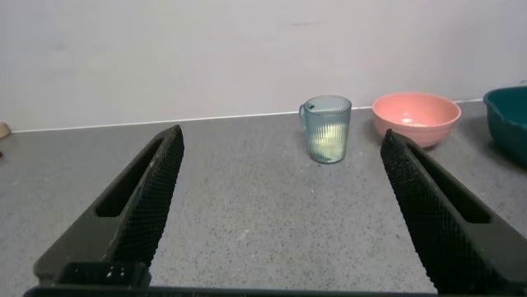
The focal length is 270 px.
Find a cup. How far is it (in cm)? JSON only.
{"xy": [321, 114], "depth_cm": 45.1}
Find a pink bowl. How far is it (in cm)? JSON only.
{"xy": [420, 115], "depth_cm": 54.0}
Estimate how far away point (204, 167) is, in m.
0.561
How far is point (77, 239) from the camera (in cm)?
6.8
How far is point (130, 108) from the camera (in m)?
0.784
